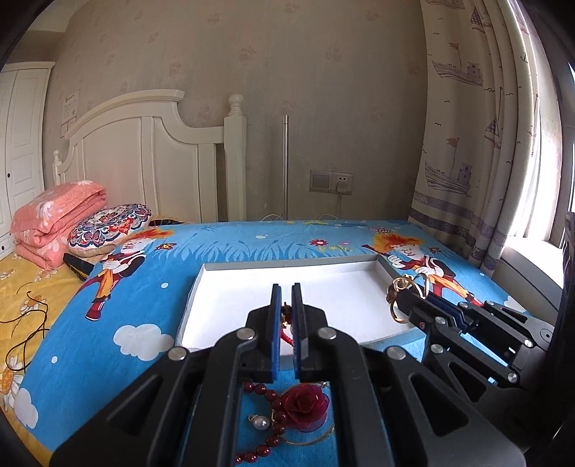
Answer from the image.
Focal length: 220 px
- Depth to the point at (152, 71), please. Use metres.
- 0.712 metres
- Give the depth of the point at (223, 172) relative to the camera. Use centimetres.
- 86.1 centimetres
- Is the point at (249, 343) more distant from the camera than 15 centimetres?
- Nope
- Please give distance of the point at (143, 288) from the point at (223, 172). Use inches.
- 26.1 inches
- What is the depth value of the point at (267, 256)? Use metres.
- 0.412 metres
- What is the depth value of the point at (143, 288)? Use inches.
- 11.7 inches
